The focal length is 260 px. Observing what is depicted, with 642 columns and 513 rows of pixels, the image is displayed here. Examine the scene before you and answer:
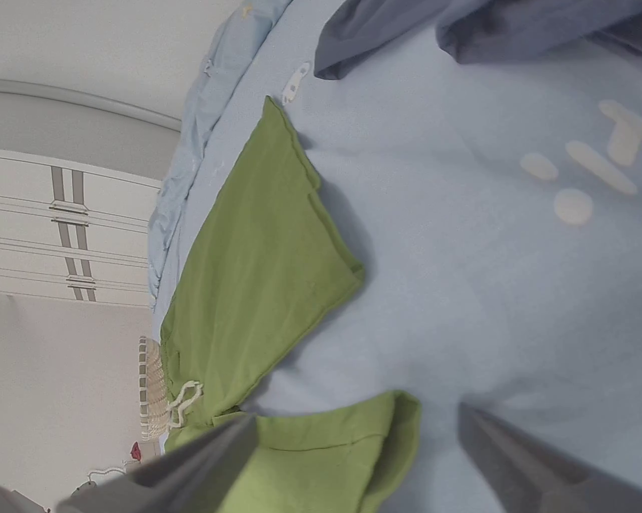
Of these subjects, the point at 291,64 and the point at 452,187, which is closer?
the point at 452,187

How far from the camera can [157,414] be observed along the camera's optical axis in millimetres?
477

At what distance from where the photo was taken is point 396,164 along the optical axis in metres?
0.113

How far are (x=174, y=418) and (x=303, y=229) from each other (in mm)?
424

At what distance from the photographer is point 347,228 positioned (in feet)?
0.433

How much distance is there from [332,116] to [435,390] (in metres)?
0.171

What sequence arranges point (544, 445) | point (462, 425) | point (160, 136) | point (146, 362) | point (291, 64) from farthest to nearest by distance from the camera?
1. point (160, 136)
2. point (146, 362)
3. point (291, 64)
4. point (462, 425)
5. point (544, 445)

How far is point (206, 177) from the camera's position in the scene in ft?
1.633

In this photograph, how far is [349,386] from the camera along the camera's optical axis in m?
0.110

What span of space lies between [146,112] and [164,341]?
1558 mm

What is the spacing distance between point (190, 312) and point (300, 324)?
26.7 centimetres

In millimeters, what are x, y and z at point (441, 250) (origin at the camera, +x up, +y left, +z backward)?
(3, -43, -88)

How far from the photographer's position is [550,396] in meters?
0.049

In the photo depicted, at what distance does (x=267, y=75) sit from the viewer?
0.329 meters

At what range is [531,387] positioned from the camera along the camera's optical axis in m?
0.054

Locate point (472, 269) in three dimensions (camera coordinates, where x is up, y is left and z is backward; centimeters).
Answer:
(-0.4, -5.0, -7.7)

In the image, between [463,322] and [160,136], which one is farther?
[160,136]

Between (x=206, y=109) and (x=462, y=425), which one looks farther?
(x=206, y=109)

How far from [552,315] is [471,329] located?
0.026 meters

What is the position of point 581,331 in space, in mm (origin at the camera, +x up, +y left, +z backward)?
(-18, -69, -47)

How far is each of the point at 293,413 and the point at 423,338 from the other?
0.329ft

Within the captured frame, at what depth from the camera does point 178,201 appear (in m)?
0.739

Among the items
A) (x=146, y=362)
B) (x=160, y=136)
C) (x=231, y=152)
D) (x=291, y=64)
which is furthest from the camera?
(x=160, y=136)
